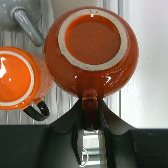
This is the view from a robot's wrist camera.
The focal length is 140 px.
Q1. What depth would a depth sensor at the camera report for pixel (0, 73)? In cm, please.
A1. 17.5

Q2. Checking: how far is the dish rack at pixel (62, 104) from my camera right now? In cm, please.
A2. 30.8

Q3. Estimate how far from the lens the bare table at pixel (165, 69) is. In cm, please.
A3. 32.2

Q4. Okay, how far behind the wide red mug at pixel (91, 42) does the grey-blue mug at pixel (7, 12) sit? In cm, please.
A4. 7.8

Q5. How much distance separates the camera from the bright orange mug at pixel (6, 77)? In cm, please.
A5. 17.6

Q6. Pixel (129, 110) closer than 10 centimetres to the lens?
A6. no

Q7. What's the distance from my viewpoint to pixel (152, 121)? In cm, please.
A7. 32.8

